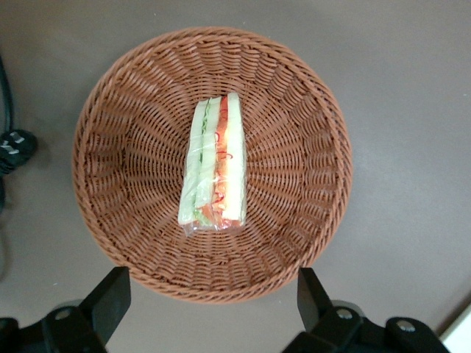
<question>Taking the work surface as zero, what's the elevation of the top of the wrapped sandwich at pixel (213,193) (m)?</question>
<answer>roughly 0.133 meters</answer>
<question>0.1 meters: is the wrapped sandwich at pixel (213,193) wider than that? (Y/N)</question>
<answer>N</answer>
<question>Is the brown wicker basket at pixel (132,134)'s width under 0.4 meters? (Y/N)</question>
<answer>Y</answer>
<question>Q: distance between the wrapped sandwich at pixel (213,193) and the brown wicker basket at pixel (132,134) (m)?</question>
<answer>roughly 0.158 meters</answer>
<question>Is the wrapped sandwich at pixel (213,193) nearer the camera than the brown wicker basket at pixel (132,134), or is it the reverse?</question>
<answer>the wrapped sandwich</answer>
